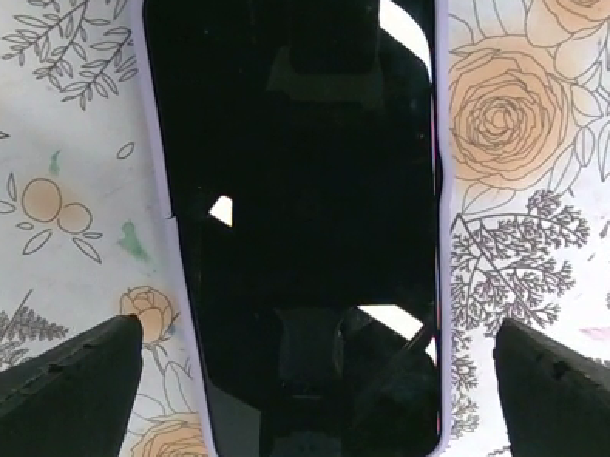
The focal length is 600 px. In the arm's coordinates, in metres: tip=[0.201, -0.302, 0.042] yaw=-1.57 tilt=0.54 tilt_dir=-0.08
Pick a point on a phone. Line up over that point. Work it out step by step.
Phone: pixel (291, 56)
Going straight down, the gripper lands at: (311, 298)
Error right in the image: about -0.006 m
Error up in the image: about 0.064 m
Image right, in the arm's axes = (cos(yaw), sin(yaw)) = (cos(-1.57), sin(-1.57)) = (0.001, -1.000)
Image up, in the arm's axes = (-sin(yaw), cos(yaw)) = (1.000, 0.001)
Move = error right * image right + error up * image up = -0.006 * (0.001, -1.000) + 0.064 * (1.000, 0.001) = (0.064, 0.006) m
New position = tip + move = (0.201, -0.302) + (0.064, 0.006) = (0.265, -0.296) m
Length of the move = sqrt(0.064^2 + 0.006^2) = 0.064 m
Lined up before the move (within 0.02 m)? 0.064 >= 0.02, so no
